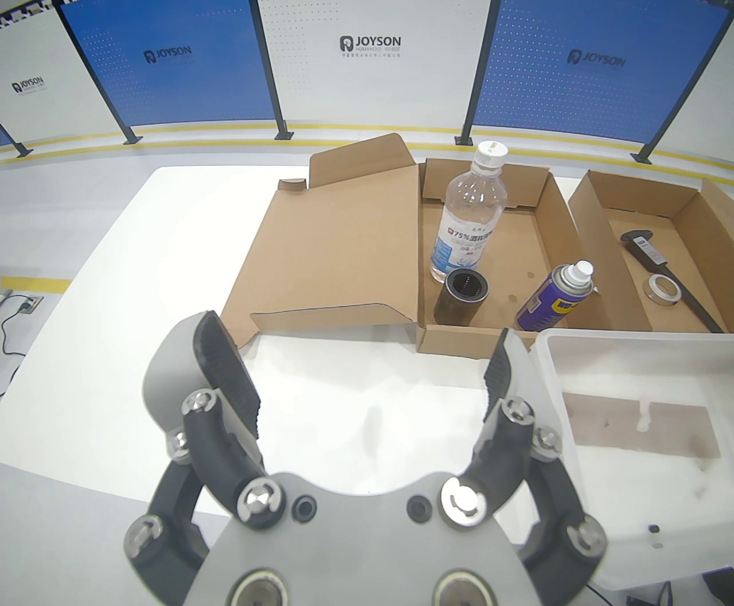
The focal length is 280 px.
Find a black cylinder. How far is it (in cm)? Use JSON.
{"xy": [465, 291], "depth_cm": 33.5}
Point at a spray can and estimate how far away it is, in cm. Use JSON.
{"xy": [566, 284], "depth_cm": 27.9}
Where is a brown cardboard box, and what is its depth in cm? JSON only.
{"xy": [340, 251], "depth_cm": 39.0}
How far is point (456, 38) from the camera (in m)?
1.635
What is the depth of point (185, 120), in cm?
229.0
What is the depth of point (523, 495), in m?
0.267
